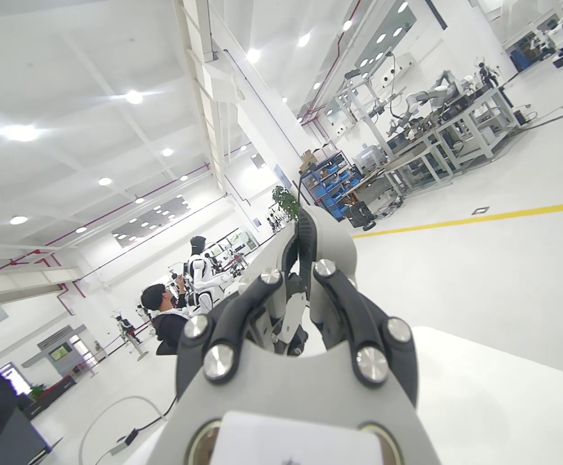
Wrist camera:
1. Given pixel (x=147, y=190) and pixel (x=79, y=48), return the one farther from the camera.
pixel (x=147, y=190)
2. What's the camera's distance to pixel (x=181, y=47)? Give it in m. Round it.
approx. 3.6 metres
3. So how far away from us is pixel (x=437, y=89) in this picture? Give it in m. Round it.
approx. 2.7 metres
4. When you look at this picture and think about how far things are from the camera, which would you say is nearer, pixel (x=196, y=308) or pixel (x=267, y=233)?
pixel (x=196, y=308)
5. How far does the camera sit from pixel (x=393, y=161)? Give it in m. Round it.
approx. 3.5 metres
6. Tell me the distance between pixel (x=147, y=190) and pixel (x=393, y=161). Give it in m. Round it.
approx. 6.7 metres
